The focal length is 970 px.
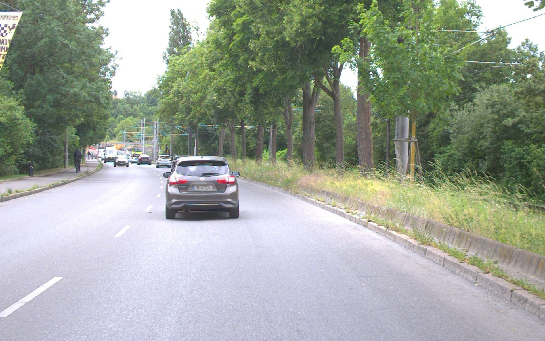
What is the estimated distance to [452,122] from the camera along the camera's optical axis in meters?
68.2

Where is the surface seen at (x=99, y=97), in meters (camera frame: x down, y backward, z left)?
(-4.40, -61.54, 10.84)

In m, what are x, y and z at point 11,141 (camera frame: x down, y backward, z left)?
(-1.25, -48.90, 13.03)

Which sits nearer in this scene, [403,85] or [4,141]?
[403,85]

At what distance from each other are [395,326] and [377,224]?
11.4 metres

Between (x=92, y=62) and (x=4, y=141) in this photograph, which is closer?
(x=4, y=141)

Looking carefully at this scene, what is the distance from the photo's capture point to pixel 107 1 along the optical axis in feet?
218

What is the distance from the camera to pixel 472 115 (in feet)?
212

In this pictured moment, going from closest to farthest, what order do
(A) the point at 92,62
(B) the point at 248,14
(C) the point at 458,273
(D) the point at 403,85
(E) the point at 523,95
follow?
(C) the point at 458,273 < (D) the point at 403,85 < (B) the point at 248,14 < (E) the point at 523,95 < (A) the point at 92,62

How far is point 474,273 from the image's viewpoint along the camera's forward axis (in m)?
11.9

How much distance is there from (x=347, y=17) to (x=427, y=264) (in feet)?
69.4

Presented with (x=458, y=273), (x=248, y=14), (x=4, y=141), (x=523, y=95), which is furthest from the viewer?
(x=523, y=95)

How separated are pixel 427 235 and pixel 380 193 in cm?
904

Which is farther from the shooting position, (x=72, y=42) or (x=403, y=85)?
(x=72, y=42)

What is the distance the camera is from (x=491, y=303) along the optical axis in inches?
402

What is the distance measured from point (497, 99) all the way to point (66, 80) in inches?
1089

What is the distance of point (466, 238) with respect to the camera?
1442 centimetres

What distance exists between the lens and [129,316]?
9.16 meters

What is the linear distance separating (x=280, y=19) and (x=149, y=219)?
16.5 meters

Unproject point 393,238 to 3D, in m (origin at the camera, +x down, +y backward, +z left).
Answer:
(1.29, -17.69, -2.23)

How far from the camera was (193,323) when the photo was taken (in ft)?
28.8

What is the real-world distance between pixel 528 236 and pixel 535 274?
3572mm

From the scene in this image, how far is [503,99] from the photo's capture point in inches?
2252
